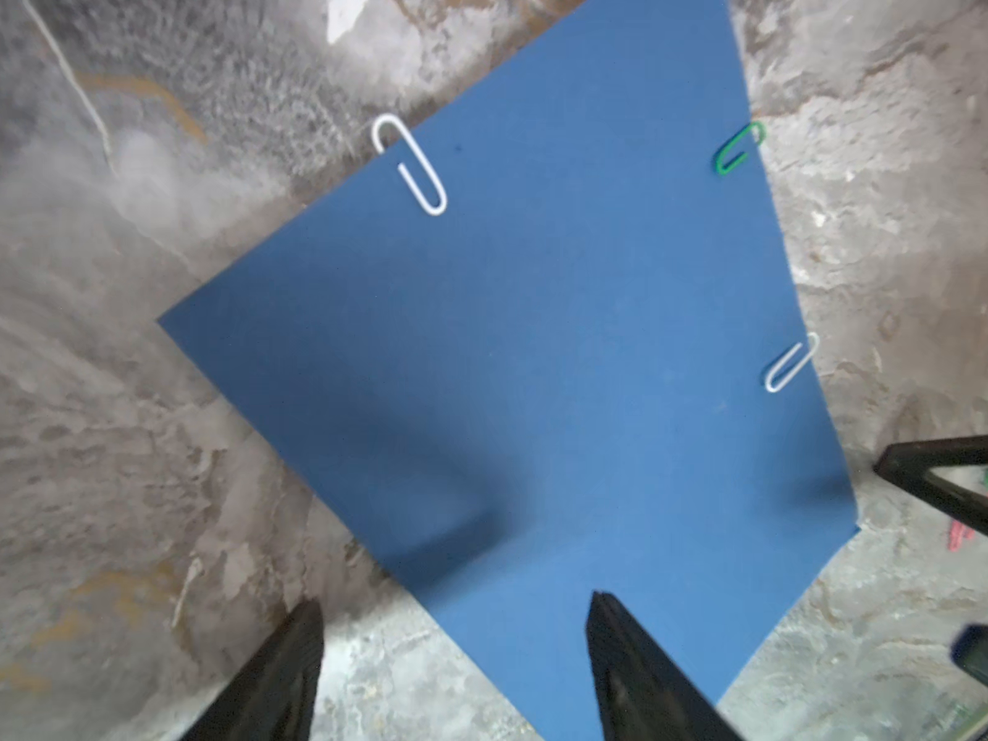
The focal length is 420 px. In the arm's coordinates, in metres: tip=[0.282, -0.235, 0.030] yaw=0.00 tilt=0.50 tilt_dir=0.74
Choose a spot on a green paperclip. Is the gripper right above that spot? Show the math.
Green paperclip: at (724, 168)
Spot straight below the gripper: (437, 579)
Gap right in the image ≈ 0.087 m
Gap up in the image ≈ 0.103 m
Image right, in the arm's axes = (cos(yaw), sin(yaw)) = (cos(0.00), sin(0.00)) = (1.000, 0.000)
Image up, in the arm's axes = (-sin(yaw), cos(yaw)) = (0.000, 1.000)
Move = gap right · image right + gap up · image up = 0.087 · (1.000, 0.000) + 0.103 · (0.000, 1.000) = (0.087, 0.103) m
New position = tip + move = (0.282, -0.235) + (0.087, 0.103) = (0.369, -0.132) m
Distance to move = √(0.087² + 0.103²) = 0.135 m
Lined up (within 0.02 m)? 0.135 ≥ 0.02, so no
